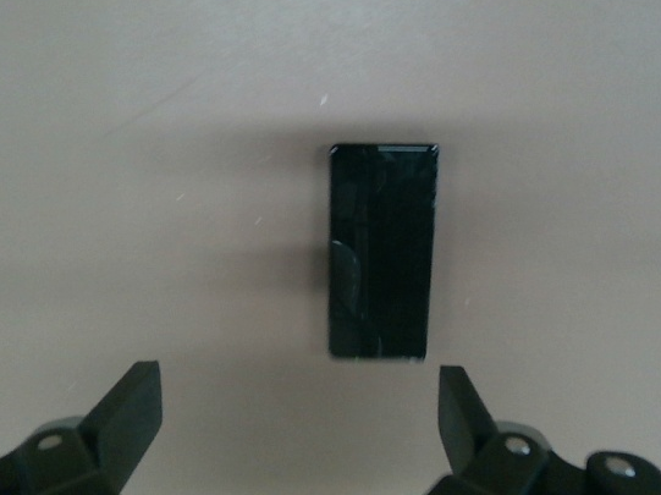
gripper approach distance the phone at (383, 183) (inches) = 6
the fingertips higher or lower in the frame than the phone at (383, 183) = lower
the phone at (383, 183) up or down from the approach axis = up
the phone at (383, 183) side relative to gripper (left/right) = right
